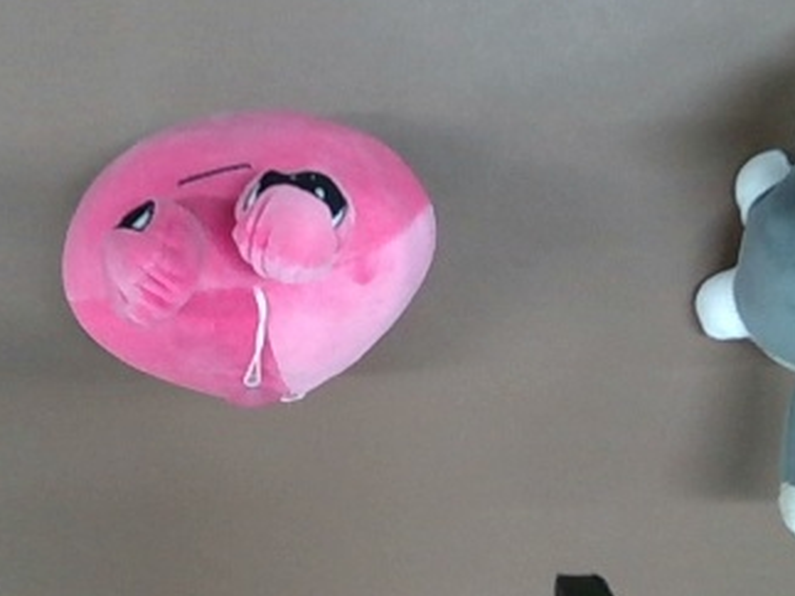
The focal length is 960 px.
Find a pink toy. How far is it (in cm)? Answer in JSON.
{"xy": [247, 249], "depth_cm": 38.7}
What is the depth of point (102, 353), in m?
0.585
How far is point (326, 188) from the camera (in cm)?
39.5
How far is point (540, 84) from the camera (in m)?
0.546
